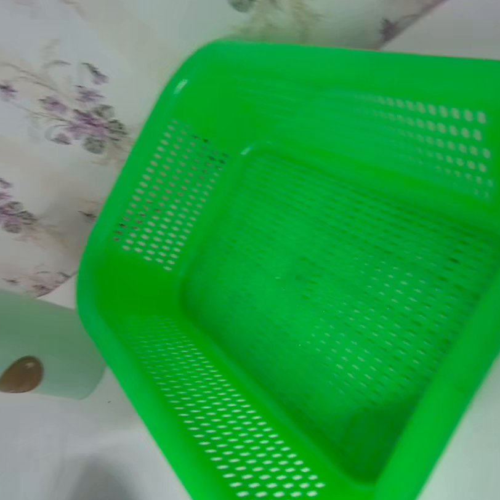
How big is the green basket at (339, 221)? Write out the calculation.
Actual size ~ 26.5 cm
Opposite edges: (180, 479), (431, 57)
Size in the image = sqrt((431 - 180)**2 + (479 - 57)**2) = 491 px
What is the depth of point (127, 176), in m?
0.401
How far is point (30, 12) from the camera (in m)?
0.364
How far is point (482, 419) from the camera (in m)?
0.252
